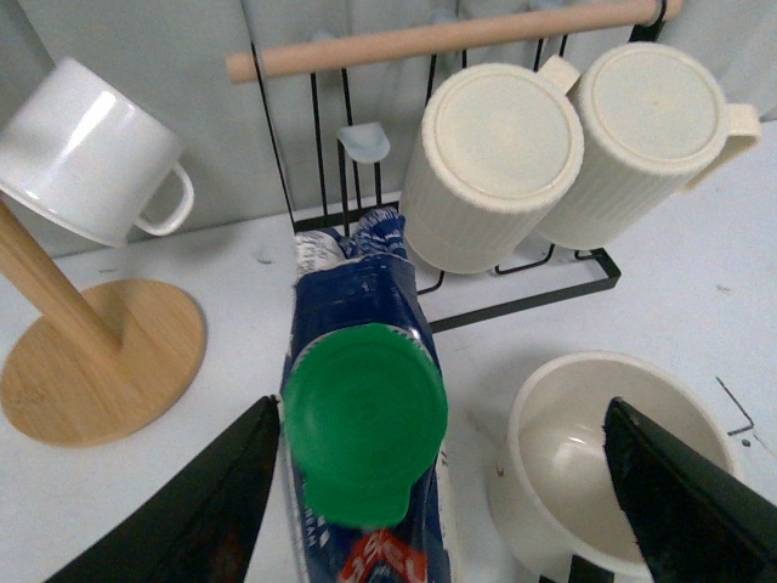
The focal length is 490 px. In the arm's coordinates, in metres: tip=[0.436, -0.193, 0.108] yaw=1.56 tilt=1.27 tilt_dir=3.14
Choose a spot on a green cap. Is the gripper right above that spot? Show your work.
Green cap: at (364, 437)
Going straight down, the gripper lands at: (430, 401)
Error right in the picture ≈ -0.013 m
Error up in the picture ≈ -0.016 m
Picture right, in the arm's axes = (cos(yaw), sin(yaw)) = (cos(1.56), sin(1.56)) = (0.011, 1.000)
Picture up, in the arm's axes = (-sin(yaw), cos(yaw)) = (-1.000, 0.011)
Move = error right × picture right + error up × picture up = -0.013 × (0.011, 1.000) + (-0.016) × (-1.000, 0.011) = (0.016, -0.013) m
New position = tip + move = (0.436, -0.193) + (0.016, -0.013) = (0.452, -0.206) m
Distance to move = √(0.016² + (-0.013)²) = 0.021 m
Lined up (within 0.02 m)? 0.021 ≥ 0.02, so no
